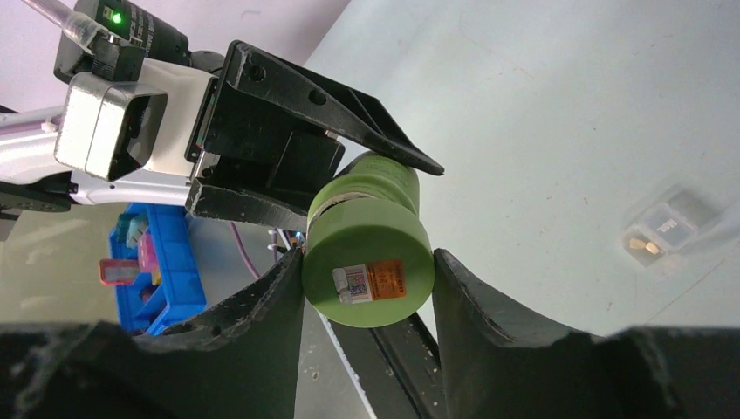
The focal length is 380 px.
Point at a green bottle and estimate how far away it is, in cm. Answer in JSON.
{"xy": [368, 262], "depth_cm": 12.8}
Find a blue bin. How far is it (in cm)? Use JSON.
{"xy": [175, 303], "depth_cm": 73.1}
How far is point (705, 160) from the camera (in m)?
0.351
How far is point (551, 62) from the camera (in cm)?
45.3
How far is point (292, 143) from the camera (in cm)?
23.6
